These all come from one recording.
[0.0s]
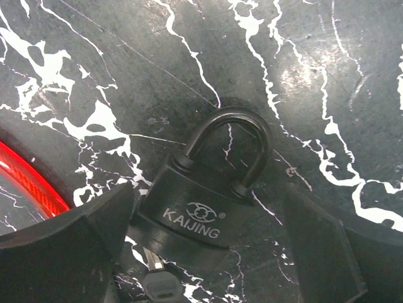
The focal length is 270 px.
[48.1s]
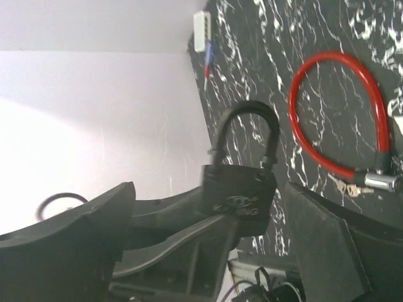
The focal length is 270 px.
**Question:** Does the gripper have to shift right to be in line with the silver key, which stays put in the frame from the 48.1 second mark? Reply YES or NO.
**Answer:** YES

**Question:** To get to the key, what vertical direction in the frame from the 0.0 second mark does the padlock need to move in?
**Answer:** Down

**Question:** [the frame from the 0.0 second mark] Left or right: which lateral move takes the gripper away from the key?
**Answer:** Right

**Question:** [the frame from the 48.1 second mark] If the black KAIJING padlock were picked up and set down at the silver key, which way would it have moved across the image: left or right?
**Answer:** Right

